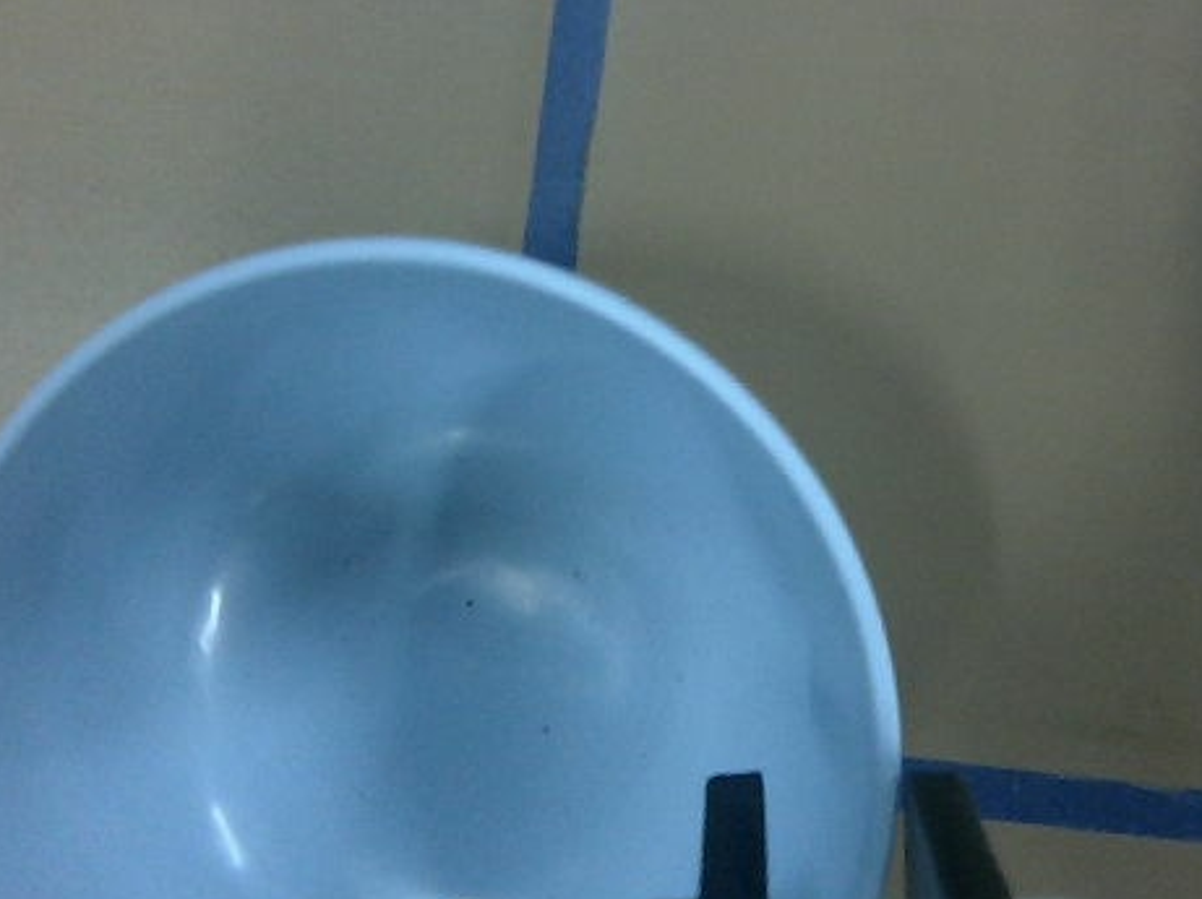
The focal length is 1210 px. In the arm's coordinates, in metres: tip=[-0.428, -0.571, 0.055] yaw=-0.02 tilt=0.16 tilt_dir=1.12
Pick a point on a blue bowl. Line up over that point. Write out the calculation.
Blue bowl: at (392, 647)
Going straight down, the gripper lands at: (823, 832)
Error right in the picture ≈ -0.067 m
Error up in the picture ≈ 0.022 m
Picture right, in the arm's axes = (cos(yaw), sin(yaw)) = (cos(-0.02), sin(-0.02)) = (1.000, -0.020)
Picture up, in the arm's axes = (-sin(yaw), cos(yaw)) = (0.020, 1.000)
Move = error right · picture right + error up · picture up = -0.067 · (1.000, -0.020) + 0.022 · (0.020, 1.000) = (-0.067, 0.023) m
New position = tip + move = (-0.428, -0.571) + (-0.067, 0.023) = (-0.495, -0.548) m
Distance to move = √((-0.067)² + 0.023²) = 0.071 m
Lined up before moving (within 0.02 m)? 0.071 ≥ 0.02, so no
